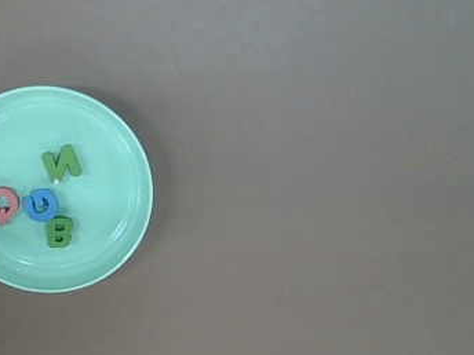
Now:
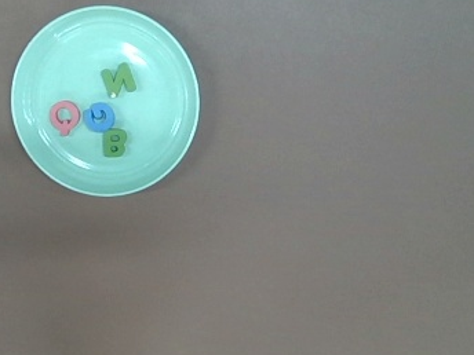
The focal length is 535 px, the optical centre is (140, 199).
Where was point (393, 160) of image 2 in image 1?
[363, 240]
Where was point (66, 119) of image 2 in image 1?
[4, 206]
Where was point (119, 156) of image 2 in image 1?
[65, 246]
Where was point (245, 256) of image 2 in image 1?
[209, 346]
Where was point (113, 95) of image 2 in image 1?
[56, 181]
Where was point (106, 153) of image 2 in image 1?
[51, 243]
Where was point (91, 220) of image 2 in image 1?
[37, 315]
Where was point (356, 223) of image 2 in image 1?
[326, 307]
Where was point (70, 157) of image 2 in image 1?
[11, 249]
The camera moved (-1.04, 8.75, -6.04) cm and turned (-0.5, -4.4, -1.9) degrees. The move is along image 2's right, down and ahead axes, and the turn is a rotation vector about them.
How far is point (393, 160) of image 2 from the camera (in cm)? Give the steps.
Match in image 1: (363, 240)
Lens distortion: small
Corrected for the turn = (363, 240) rotated by (0.5, 4.4, 1.9) degrees = (411, 245)
Shift in y = 245 − 160 = 85 px
Pixels from centre = 245 − 199 = 46 px
Depth = (focal length × move down − pixels from centre × move ahead) ÷ shift = (535 × 8.75 − 46 × (-6.04)) ÷ 85 = (4681.25 − (-277.84)) ÷ 85 = 4959.09 ÷ 85 = 58.3 cm
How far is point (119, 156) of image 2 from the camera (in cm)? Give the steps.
Match in image 1: (65, 246)
Lens distortion: small
Corrected for the turn = (65, 246) rotated by (0.5, 4.4, 1.9) degrees = (105, 239)
Shift in y = 239 − 156 = 83 px
Pixels from centre = 239 − 199 = 40 px
Depth = (focal length × move down − pixels from centre × move ahead) ÷ shift = (535 × 8.75 − 40 × (-6.04)) ÷ 83 = (4681.25 − (-241.6)) ÷ 83 = 4922.85 ÷ 83 = 59.3 cm
